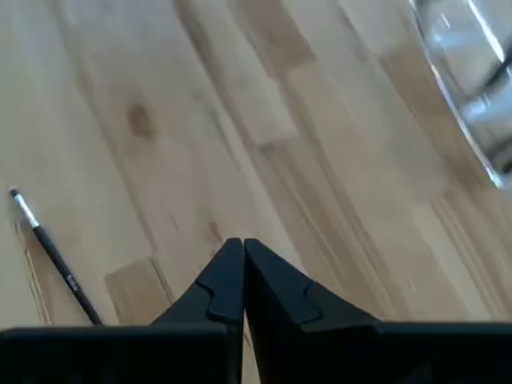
Q: Quick one: is the gripper right or left of the silver ferrule at (19, 201) in the frame?
A: Right.
Q: Judging by the picture, is the gripper right of the dark-handled brush at (41, 234) or left of it?
A: Right.
Q: If the gripper travels 30 cm the way it's pointing, do its fingertips pass the point level with the dark-handled brush at (41, 234)?
A: Yes.
